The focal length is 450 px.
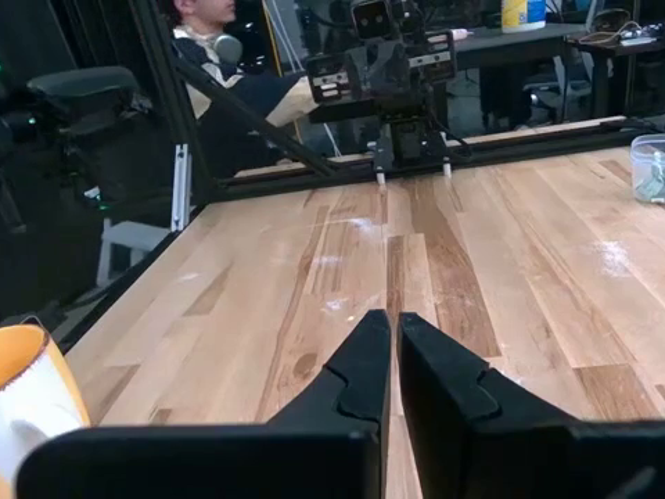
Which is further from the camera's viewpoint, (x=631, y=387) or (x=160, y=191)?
(x=160, y=191)

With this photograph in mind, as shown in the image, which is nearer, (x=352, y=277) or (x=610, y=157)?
(x=352, y=277)

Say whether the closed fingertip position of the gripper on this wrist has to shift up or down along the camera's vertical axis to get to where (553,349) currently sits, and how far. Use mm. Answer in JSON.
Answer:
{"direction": "down", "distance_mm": 57}

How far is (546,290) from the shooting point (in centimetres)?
39.5

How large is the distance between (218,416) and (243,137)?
2.193 ft

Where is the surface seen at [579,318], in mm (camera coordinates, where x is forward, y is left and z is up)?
(352, -201, -56)

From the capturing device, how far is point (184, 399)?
1.191 feet

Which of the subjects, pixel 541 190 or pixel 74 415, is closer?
pixel 74 415

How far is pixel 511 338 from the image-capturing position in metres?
0.348

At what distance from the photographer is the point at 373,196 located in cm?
69.9

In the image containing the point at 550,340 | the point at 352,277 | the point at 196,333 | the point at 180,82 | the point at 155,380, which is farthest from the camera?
the point at 180,82

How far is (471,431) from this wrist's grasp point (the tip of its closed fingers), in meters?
0.052

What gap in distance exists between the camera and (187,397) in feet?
1.200

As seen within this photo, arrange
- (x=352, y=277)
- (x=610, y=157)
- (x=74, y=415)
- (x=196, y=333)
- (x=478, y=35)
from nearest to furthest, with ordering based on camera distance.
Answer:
(x=74, y=415), (x=196, y=333), (x=352, y=277), (x=610, y=157), (x=478, y=35)

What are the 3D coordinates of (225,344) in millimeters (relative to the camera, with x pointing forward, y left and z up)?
(419, 98, -88)

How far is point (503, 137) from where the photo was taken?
79.1 cm

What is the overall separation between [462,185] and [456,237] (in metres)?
0.181

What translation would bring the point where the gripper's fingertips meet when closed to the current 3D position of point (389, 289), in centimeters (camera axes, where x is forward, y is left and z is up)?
(34.1, -4.2, -2.1)

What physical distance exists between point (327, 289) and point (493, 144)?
47.4 cm

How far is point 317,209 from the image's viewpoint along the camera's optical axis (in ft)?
2.255

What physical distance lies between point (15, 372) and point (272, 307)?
8.62 inches

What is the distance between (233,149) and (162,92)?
18.0 cm

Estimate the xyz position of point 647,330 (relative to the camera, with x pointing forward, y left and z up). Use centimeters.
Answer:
(32.4, -23.9, -6.1)

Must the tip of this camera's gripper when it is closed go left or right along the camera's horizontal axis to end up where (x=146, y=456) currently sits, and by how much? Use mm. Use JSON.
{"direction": "left", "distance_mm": 31}

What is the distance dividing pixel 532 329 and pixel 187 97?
26.38 inches

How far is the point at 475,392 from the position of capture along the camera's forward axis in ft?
0.211

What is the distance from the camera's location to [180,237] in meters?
0.693
